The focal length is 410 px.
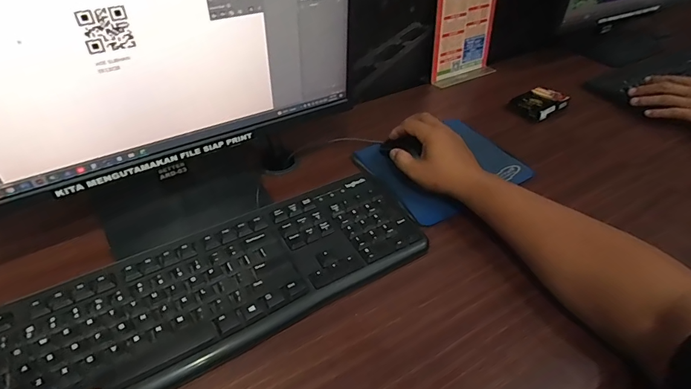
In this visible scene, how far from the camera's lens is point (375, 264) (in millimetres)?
443

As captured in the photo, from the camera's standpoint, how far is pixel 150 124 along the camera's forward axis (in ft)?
1.414

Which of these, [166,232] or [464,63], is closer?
[166,232]

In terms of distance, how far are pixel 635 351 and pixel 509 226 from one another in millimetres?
159

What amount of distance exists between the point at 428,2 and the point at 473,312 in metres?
0.541

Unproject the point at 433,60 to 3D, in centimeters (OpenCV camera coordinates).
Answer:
(16.9, -25.6, 77.4)

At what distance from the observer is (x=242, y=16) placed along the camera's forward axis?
425mm

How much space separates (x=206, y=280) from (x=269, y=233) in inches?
3.33

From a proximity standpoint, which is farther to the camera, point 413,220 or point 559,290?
point 413,220

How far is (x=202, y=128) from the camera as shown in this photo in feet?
1.527

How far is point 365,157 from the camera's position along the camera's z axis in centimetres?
60.6

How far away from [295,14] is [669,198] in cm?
55.9

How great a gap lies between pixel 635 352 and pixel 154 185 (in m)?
0.543

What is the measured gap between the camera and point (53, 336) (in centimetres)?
36.6

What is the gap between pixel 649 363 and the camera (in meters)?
0.354

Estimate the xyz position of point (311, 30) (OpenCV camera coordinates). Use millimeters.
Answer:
(-39, -192, 476)

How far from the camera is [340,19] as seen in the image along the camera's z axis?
1.602 feet

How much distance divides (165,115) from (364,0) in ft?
1.243

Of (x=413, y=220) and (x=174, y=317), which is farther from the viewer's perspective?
(x=413, y=220)

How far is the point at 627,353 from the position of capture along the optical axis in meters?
0.369

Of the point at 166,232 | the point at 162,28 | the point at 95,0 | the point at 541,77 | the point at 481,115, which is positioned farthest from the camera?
the point at 541,77

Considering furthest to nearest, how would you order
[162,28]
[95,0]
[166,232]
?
[166,232]
[162,28]
[95,0]

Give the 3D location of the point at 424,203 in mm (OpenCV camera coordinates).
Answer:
(103, 12, 531)
